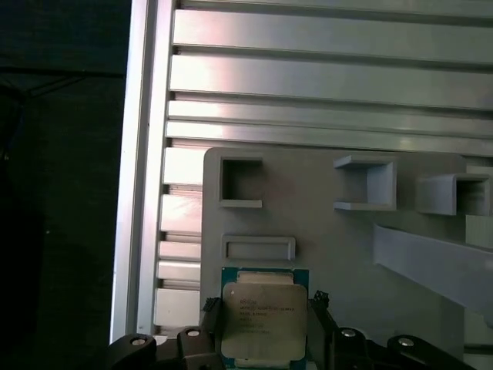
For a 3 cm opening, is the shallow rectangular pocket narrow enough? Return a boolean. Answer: True
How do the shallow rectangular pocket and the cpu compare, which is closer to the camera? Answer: The cpu is nearer.
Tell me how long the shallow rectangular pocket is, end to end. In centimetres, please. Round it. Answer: About 6 cm, I think.
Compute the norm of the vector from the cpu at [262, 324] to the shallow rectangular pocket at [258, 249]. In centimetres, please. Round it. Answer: Just about 9 cm.
